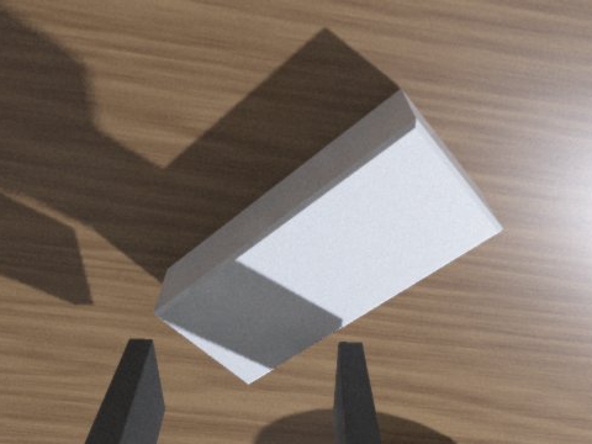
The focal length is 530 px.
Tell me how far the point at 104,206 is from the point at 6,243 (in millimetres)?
28

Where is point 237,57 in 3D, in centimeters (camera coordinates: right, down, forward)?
(-1.1, -3.2, 10.3)

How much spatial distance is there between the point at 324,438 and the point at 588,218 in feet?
0.331

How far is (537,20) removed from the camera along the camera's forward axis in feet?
0.327

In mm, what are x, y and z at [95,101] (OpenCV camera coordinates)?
(-41, -25, 108)

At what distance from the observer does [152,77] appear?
0.105m

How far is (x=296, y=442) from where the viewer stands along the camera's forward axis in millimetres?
168

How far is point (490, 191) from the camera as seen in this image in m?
0.119

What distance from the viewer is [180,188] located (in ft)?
0.390

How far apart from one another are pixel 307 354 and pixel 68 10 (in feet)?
0.332

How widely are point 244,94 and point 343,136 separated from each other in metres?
0.022

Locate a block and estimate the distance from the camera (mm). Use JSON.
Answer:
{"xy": [327, 243], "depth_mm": 105}

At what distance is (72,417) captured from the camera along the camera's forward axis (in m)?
0.162

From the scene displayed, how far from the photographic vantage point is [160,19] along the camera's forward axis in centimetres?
9.9

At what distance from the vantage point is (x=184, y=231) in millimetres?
125
